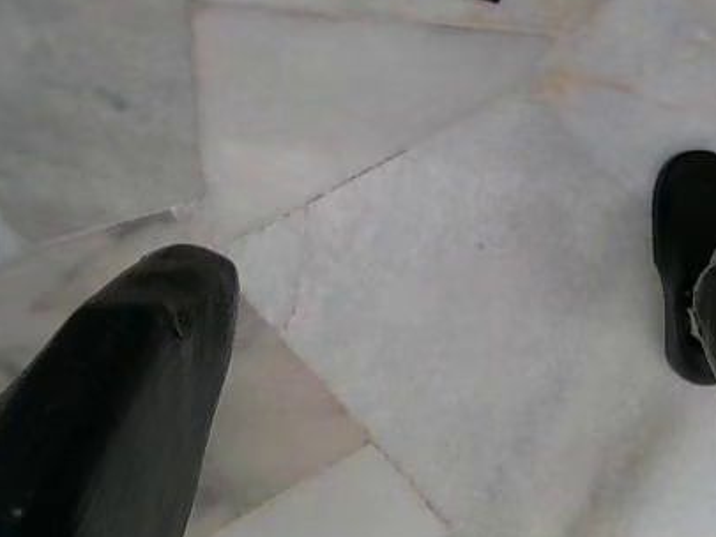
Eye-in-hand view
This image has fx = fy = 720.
Depth estimate for the surface at <598, 274>, please. Tell me briefly. -> Close to 24.3 in.
Depth of the surface at <388, 431> from the viewer? Tell me briefly. -> The camera is 26.6 in from the surface at <388, 431>.
Estimate the camera's range to the surface at <531, 412>. Tell me briefly. -> It's about 25.2 in away.
How much is the distance from the surface at <188, 149> to the surface at <563, 15>? Tell me briefly. -> Estimated: 14.6 in.
The surface at <543, 423> — depth? Tell me briefly. -> The camera is 25.2 in from the surface at <543, 423>.
